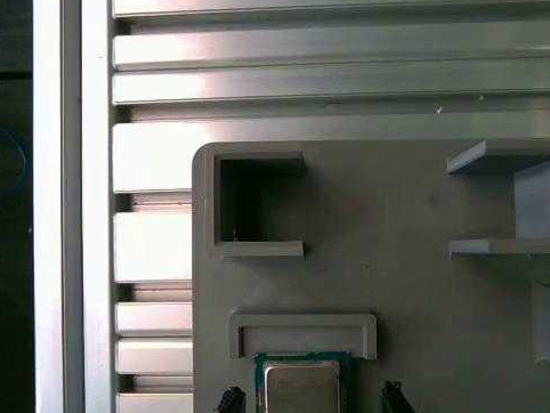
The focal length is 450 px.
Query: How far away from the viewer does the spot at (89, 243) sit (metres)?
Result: 0.203 m.
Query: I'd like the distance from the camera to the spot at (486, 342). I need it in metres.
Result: Roughly 0.181 m.
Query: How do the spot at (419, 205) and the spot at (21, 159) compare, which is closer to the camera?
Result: That would be the spot at (419, 205).
